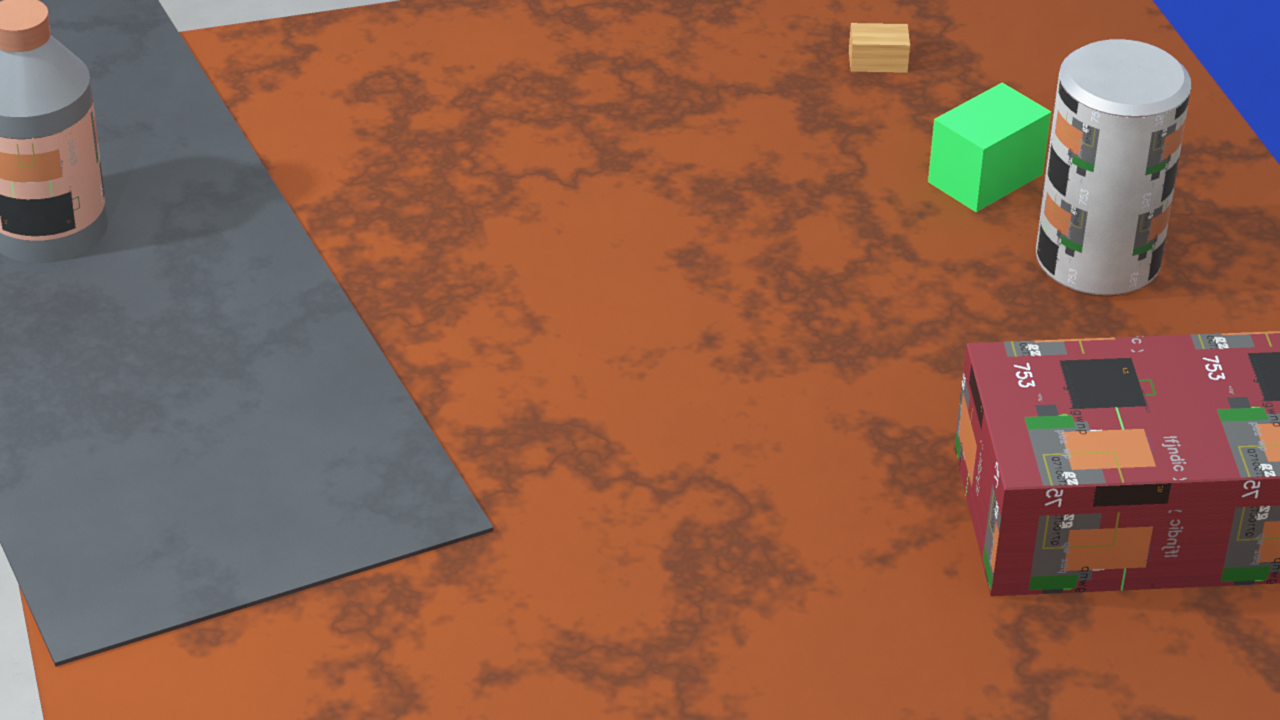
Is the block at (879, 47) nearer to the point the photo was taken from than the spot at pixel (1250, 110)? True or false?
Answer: True
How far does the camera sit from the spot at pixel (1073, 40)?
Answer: 1.71 metres
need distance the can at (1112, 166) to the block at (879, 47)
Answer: 0.24 metres
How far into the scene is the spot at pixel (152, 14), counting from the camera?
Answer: 1.71 metres
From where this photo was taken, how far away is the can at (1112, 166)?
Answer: 1.47 metres
